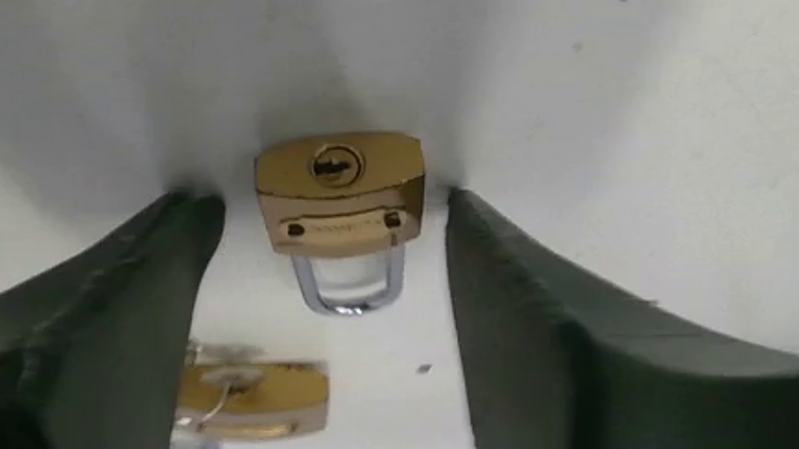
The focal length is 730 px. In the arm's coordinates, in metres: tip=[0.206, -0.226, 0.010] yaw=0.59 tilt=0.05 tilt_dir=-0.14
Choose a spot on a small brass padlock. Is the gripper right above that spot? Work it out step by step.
Small brass padlock: at (344, 194)
Where the gripper would land: (318, 207)
Gap right in the picture ≈ 0.004 m
Gap up in the picture ≈ 0.021 m
Picture right, in the arm's axes = (cos(yaw), sin(yaw)) = (cos(0.59), sin(0.59)) = (0.831, 0.556)
Picture up, in the arm's axes = (-sin(yaw), cos(yaw)) = (-0.556, 0.831)
Move = gap right · picture right + gap up · picture up = 0.004 · (0.831, 0.556) + 0.021 · (-0.556, 0.831) = (-0.008, 0.020) m
New position = tip + move = (0.206, -0.226) + (-0.008, 0.020) = (0.198, -0.206) m
Distance to move = √((-0.008)² + 0.020²) = 0.022 m
Lined up (within 0.02 m)? 0.022 ≥ 0.02, so no
